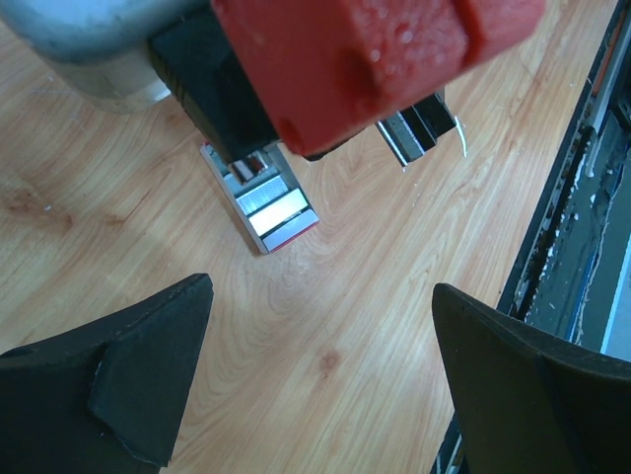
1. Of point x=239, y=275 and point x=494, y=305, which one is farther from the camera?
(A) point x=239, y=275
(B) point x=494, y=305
B
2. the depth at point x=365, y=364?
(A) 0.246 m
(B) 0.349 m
A
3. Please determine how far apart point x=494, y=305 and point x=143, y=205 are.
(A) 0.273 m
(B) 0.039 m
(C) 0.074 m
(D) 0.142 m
A
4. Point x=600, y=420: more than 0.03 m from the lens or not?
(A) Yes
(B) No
A
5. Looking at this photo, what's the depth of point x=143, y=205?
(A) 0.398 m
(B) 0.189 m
B
